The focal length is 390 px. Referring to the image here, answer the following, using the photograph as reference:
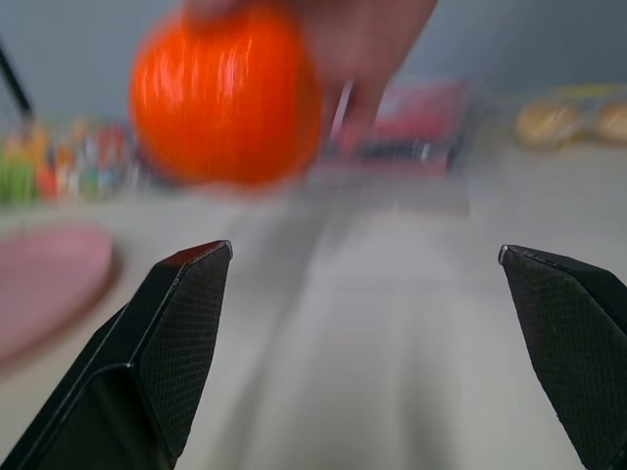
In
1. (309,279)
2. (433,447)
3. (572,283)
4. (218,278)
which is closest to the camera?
(572,283)

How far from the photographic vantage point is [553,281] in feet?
0.262

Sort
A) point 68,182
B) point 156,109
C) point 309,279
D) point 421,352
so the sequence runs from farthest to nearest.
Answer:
point 68,182 → point 309,279 → point 421,352 → point 156,109

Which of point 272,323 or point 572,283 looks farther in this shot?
point 272,323

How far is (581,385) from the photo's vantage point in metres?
0.071

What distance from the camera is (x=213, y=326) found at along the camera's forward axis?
0.289 feet

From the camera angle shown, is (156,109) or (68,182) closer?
(156,109)

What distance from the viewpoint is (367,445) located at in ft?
0.598

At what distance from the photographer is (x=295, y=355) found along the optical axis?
9.28 inches

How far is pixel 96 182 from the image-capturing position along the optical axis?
0.498m

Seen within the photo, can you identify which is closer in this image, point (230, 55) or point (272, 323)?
point (230, 55)

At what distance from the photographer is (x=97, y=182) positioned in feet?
1.635

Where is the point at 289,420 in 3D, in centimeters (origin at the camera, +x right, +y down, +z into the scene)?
(-1.0, 9.6, 19.8)

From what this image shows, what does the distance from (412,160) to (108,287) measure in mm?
305

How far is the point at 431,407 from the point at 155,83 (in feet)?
0.617

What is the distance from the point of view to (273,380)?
222mm

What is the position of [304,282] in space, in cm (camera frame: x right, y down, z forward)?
(-0.4, 3.7, 29.8)

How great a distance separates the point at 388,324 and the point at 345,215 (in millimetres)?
151

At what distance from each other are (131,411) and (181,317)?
0.017m

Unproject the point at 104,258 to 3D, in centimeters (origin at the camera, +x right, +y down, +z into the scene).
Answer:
(-17.9, 2.1, 33.6)

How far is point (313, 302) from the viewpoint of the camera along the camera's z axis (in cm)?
27.7

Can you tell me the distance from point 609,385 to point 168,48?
13.7 centimetres
